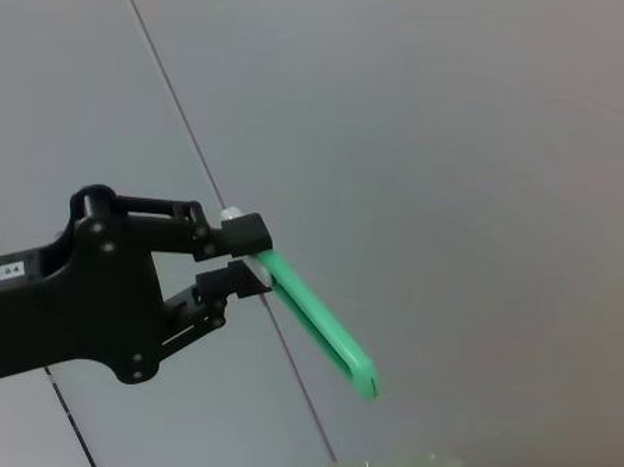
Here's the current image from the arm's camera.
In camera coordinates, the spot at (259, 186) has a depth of 0.638 meters.
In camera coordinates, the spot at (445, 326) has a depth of 0.569 meters.
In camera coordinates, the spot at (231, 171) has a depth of 0.653 meters.
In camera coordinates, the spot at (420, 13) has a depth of 0.498 meters.
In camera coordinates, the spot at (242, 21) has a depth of 0.591 meters.
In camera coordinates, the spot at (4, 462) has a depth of 0.934 meters.
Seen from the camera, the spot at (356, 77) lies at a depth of 0.544 meters.
